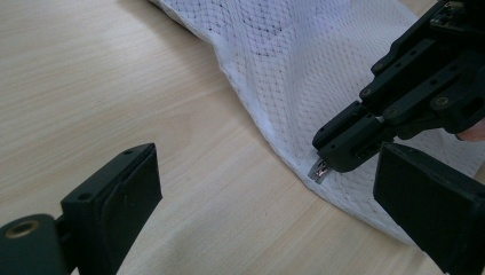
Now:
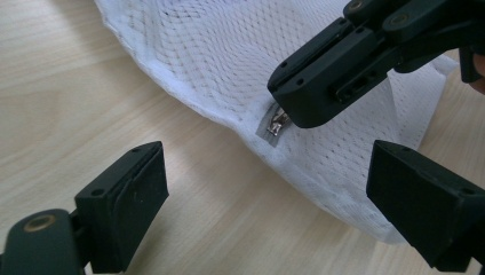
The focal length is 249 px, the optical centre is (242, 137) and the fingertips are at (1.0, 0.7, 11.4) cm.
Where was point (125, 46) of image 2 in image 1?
[232, 85]
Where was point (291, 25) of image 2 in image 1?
[350, 58]
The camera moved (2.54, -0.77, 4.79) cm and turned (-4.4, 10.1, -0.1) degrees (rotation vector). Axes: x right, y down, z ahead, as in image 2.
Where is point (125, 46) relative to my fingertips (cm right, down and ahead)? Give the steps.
Match in image 1: (232, 85)
Lens distortion: small
Without the rotation = (232, 85) rotated by (4.4, -10.1, 0.1) degrees = (187, 63)
Disparity in x = 187 - 125 = 62 px
Pixels from centre = 187 - 242 = -55 px
Depth = (focal length * move right - pixels from centre * move ahead) / disparity = (249 * 2.54 - (-55) * 4.79) / 62 = (632.46 - (-263.45)) / 62 = 895.91 / 62 = 14.5 cm
Right of the camera = (x - centre x) * depth / focal length = (125 - 242) * 14.5 / 249 = -6.8 cm
Down from the camera = (y - centre y) * depth / focal length = (46 - 137) * 14.5 / 249 = -5.3 cm
From the fingertips = (right, down, depth) - fingertips = (-6.8, -5.3, 14.5) - (1.0, 0.7, 11.4) = (-7.8, -6.0, 3.1) cm
Would closing now pinch that exact spot? no
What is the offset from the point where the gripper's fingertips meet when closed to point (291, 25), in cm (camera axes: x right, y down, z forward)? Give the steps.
Match in image 1: (350, 58)
Lens distortion: small, but the shift is too small to rely on once the turn is undone
Depth ≈ 20.6 cm
Right of the camera = (x - centre x) * depth / focal length = (291 - 242) * 20.6 / 249 = 4.1 cm
Down from the camera = (y - centre y) * depth / focal length = (25 - 137) * 20.6 / 249 = -9.3 cm
From the fingertips = (right, down, depth) - fingertips = (4.1, -9.3, 20.6) - (1.0, 0.7, 11.4) = (3.1, -10.0, 9.2) cm
Would closing now pinch that exact spot? no
